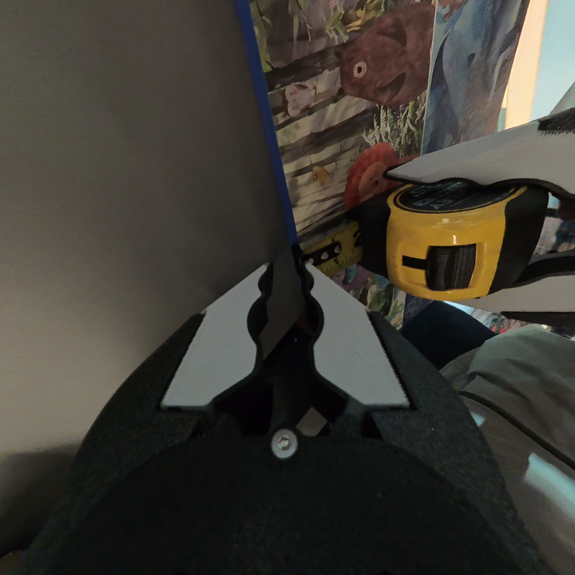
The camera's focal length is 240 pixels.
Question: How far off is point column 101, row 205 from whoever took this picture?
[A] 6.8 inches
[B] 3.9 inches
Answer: [B] 3.9 inches

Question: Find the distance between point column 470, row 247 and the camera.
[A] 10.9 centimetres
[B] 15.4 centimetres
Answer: [A] 10.9 centimetres

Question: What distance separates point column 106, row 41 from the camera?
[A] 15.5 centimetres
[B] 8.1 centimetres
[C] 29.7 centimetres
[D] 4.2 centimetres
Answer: [B] 8.1 centimetres

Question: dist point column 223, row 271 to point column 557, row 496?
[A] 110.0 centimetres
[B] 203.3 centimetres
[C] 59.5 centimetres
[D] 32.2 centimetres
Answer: [D] 32.2 centimetres

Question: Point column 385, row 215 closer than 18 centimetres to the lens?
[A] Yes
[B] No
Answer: [A] Yes

